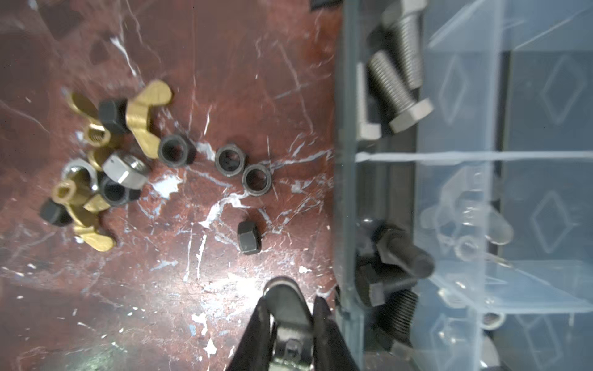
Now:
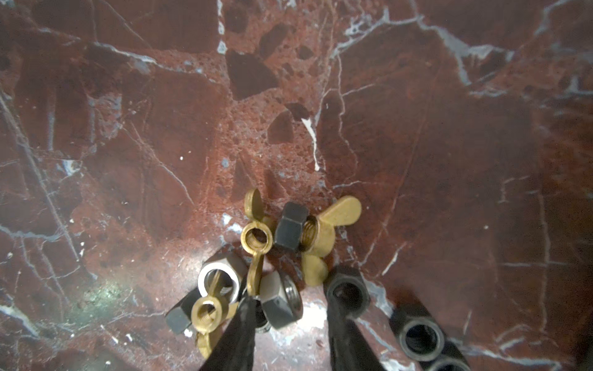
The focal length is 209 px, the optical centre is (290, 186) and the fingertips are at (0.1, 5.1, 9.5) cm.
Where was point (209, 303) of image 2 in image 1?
[65, 186]
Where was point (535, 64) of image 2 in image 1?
out of view
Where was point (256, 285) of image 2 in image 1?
[99, 162]
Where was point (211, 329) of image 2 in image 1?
[69, 200]
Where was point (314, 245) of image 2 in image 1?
[130, 117]
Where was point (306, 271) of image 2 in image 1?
[143, 146]
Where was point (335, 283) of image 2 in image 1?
[161, 147]
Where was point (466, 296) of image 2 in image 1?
[262, 128]
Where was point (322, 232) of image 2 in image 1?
[135, 108]
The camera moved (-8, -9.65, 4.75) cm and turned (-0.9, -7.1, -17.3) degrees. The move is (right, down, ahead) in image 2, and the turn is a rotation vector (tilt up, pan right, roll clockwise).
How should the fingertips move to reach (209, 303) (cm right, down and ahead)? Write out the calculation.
In image 1: (65, 186)
Lens distortion: small
Without the rotation = (65, 186) rotated by (0.9, 7.1, 17.3) degrees = (123, 127)
Disparity in y = 127 - 303 = -176 px
Pixels from centre = 127 - 186 = -59 px
Depth = (focal length · move down - pixels from centre · move ahead) / disparity = (209 · (-9.65) - (-59) · 4.75) / (-176) = (-2016.85 - (-280.25)) / (-176) = -1736.6 / (-176) = 9.9 cm
Right of the camera ≈ -3.9 cm
Down from the camera ≈ 5.2 cm
Offset = (right, down, depth) - fingertips = (-3.9, 5.2, 9.9) - (0.1, 5.1, 9.5) = (-4.0, 0.1, 0.4) cm
Is that point where the fingertips would close? maybe
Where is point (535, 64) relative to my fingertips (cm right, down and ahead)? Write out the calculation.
In image 1: out of view, so can't triangulate
Depth by eye ≈ 9.6 cm
Right of the camera ≈ 11.2 cm
Down from the camera ≈ -5.2 cm
Offset = (right, down, depth) - fingertips = (11.2, -5.2, 9.6) - (0.1, 5.1, 9.5) = (11.1, -10.3, 0.1) cm
Is that point where the fingertips would close? no
